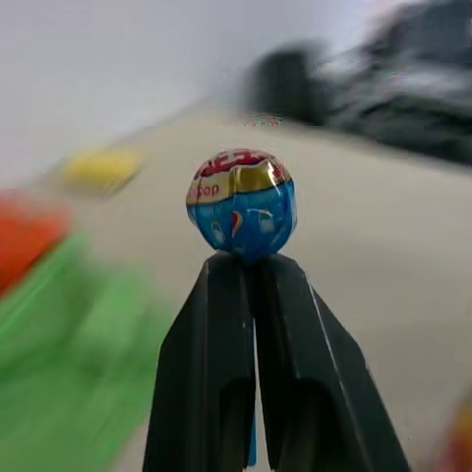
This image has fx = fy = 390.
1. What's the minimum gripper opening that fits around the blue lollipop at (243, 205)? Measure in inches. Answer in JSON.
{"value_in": 1.0}
